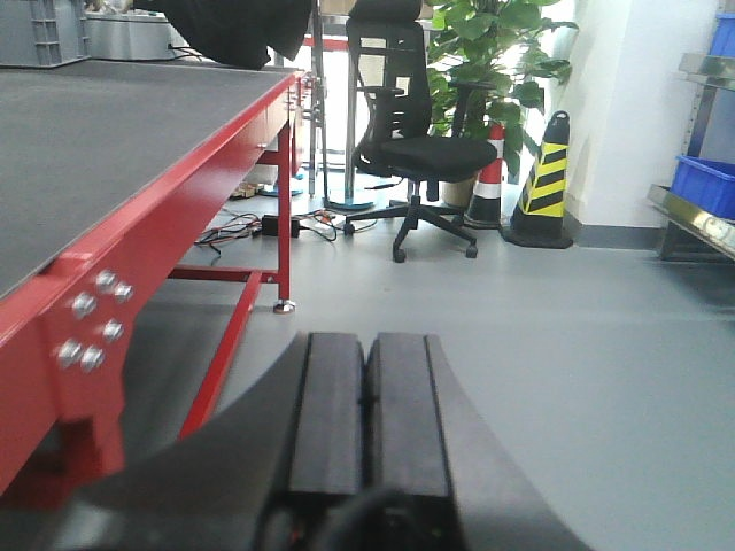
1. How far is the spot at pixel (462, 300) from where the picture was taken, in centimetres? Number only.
215.2
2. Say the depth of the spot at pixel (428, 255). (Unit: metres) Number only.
2.541
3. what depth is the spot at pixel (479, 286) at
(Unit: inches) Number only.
89.4
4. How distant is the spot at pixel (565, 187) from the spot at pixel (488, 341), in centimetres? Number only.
133.9
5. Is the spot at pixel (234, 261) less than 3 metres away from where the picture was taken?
Yes
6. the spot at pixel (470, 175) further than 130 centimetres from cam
Yes
